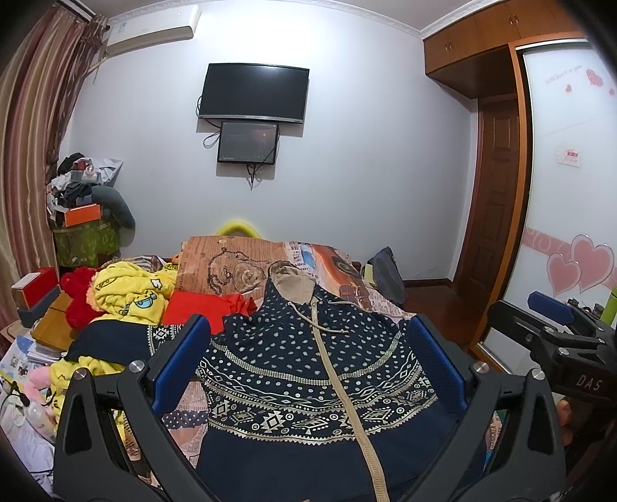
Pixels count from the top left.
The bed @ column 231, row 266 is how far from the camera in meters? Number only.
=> 0.81
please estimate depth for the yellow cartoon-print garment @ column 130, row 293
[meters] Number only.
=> 0.51
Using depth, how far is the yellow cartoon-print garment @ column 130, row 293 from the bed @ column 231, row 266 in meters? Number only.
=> 0.37
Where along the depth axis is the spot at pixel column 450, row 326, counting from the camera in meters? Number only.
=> 1.48
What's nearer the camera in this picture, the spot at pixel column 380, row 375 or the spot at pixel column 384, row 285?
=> spot at pixel column 380, row 375
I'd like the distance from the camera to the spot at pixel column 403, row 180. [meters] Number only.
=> 1.76
